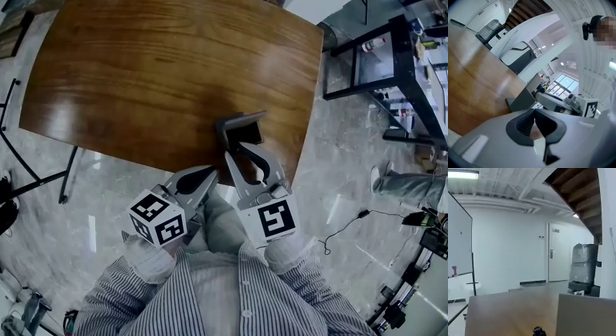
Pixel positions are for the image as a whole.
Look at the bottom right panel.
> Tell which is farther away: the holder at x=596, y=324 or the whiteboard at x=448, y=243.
The whiteboard, I'd say.
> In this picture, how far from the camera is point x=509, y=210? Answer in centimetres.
About 359.6 cm.
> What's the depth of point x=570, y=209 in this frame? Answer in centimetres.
It's 342.7 cm away.
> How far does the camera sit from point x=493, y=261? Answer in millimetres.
3315 mm or so.
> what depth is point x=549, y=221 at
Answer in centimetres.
I'd say 404.9 cm.
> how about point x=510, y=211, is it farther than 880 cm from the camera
no
